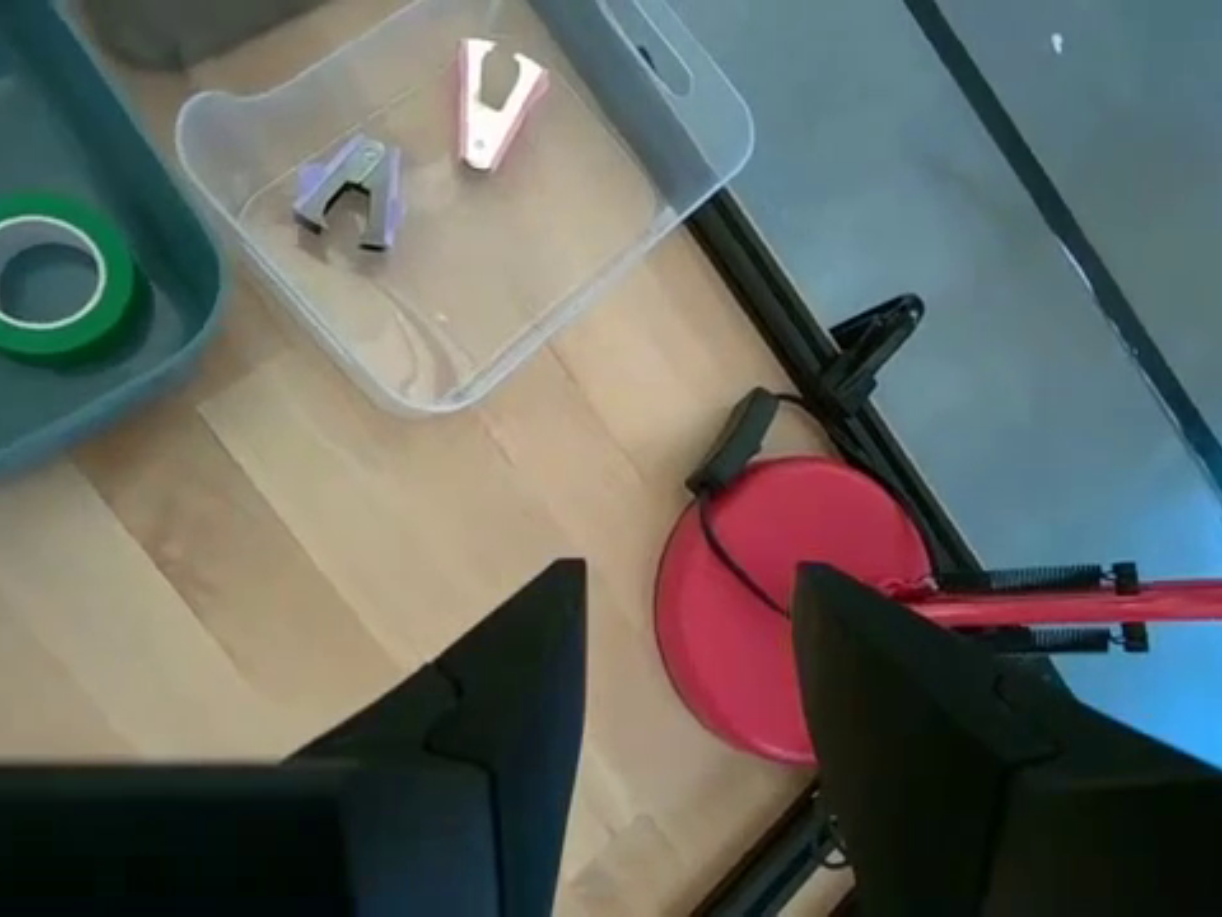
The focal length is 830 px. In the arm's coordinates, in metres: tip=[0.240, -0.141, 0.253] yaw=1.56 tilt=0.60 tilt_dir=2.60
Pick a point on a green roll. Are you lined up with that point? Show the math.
Green roll: pixel (21, 220)
Going straight down, the gripper lands at: (442, 585)
Gap right in the image ≈ -0.160 m
Gap up in the image ≈ 0.133 m
Image right, in the arm's axes = (cos(yaw), sin(yaw)) = (cos(1.56), sin(1.56)) = (0.011, 1.000)
Image up, in the arm's axes = (-sin(yaw), cos(yaw)) = (-1.000, 0.011)
Move = gap right × image right + gap up × image up = -0.160 × (0.011, 1.000) + 0.133 × (-1.000, 0.011) = (-0.135, -0.159) m
Goal = tip + move = (0.240, -0.141) + (-0.135, -0.159) = (0.105, -0.300) m
Distance to move = √((-0.135)² + (-0.159)²) = 0.209 m
Lined up (within 0.02 m)? 0.209 ≥ 0.02, so no
